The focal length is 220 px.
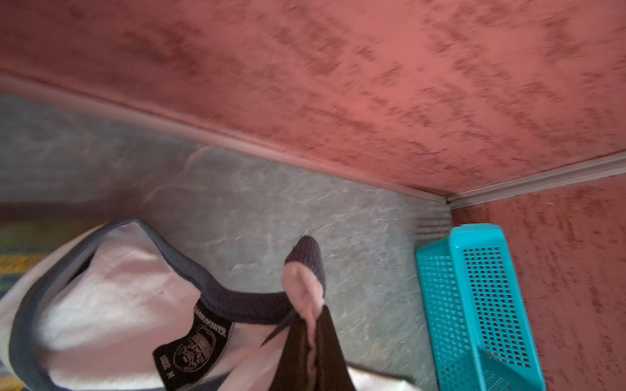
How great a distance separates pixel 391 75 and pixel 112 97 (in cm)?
35.2

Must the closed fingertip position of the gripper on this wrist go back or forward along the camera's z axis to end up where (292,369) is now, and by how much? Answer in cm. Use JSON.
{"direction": "back", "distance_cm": 3.1}

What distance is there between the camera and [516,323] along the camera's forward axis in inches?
20.12

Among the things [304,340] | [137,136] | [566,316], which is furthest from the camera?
[566,316]

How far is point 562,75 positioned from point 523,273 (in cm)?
49.4

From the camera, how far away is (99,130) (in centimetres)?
26.4

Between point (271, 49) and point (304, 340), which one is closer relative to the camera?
point (304, 340)

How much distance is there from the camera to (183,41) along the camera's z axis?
0.697 feet

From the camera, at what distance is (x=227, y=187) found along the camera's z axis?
32.9 cm

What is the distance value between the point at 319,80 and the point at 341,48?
0.04 meters

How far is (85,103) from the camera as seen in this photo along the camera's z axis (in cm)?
26.6

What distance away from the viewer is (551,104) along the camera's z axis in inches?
11.38

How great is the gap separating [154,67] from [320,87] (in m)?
0.18

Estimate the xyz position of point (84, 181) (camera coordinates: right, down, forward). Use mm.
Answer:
(-253, -13, 245)

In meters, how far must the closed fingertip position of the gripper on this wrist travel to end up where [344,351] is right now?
0.34

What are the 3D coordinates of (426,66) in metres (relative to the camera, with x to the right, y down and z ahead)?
(0.123, -0.127, 0.233)

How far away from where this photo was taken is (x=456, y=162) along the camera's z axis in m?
0.45

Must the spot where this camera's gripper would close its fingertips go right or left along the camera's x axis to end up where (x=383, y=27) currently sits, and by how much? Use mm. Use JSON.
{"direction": "right", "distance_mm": 66}

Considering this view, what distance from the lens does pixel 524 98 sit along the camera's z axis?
27.8cm

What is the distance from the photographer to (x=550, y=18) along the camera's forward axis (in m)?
0.19

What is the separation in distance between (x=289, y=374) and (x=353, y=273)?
374mm

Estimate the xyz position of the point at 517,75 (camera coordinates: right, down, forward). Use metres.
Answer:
(0.230, -0.123, 0.245)

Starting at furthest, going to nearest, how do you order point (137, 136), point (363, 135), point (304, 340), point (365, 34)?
point (363, 135)
point (137, 136)
point (365, 34)
point (304, 340)

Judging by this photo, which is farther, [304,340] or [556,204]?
[556,204]

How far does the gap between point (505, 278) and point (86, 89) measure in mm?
858

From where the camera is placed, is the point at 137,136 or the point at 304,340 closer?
the point at 304,340

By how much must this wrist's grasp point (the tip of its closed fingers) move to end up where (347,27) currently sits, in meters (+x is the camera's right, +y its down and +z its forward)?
(0.034, -0.190, 0.102)
